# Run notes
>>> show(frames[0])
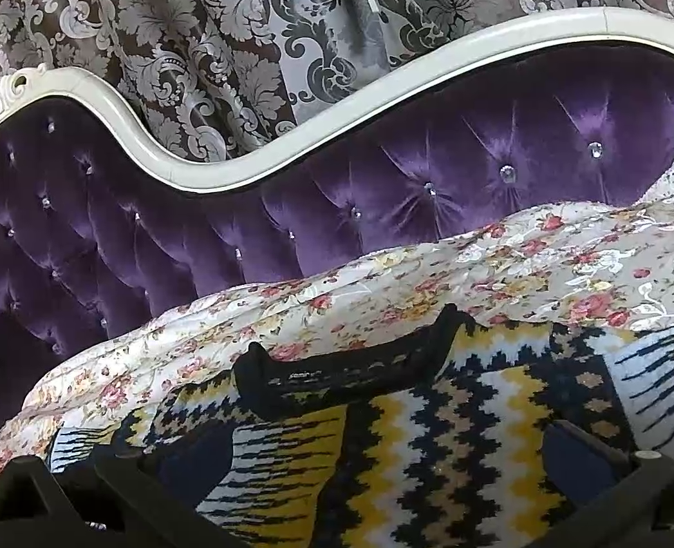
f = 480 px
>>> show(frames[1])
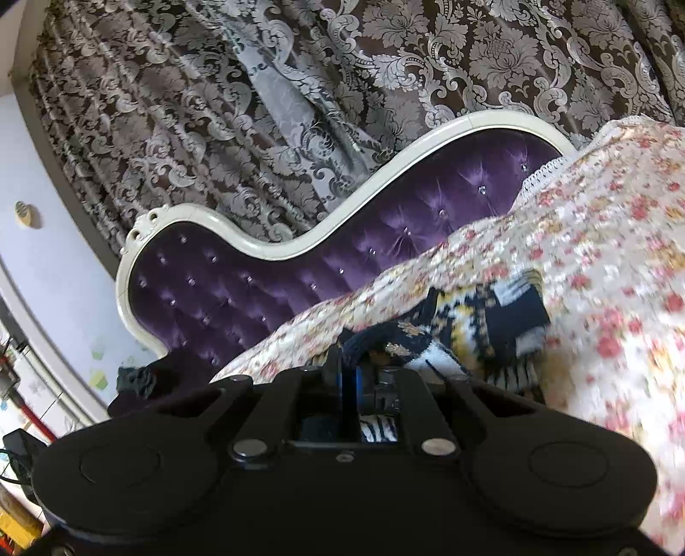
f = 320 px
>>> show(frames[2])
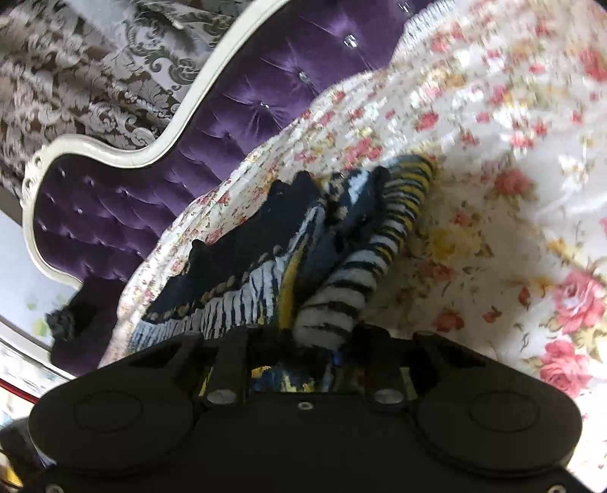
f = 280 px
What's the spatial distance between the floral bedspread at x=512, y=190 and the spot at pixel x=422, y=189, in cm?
5.2 centimetres
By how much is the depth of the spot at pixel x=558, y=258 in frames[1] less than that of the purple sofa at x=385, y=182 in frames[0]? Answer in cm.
18.6 centimetres
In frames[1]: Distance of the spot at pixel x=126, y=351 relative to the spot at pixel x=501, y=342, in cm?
107.7 centimetres
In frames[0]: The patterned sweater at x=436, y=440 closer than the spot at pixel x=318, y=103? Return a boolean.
True
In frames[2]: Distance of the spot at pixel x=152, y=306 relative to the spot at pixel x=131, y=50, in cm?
45.0 centimetres
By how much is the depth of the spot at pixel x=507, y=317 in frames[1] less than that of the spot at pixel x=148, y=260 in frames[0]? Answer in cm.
40.3 centimetres
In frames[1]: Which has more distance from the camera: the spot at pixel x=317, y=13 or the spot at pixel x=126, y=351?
The spot at pixel x=126, y=351
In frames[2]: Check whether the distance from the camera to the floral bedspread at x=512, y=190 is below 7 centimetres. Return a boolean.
False
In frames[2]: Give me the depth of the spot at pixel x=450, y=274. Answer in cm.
12.9 centimetres
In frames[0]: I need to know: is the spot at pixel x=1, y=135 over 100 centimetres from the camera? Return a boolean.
False
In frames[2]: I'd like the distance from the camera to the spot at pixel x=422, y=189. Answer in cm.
14.6 centimetres
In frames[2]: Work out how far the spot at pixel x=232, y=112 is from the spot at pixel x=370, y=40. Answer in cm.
25.8 centimetres
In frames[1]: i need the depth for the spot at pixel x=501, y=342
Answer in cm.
27.3 centimetres
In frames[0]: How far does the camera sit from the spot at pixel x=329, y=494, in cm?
21.1 centimetres
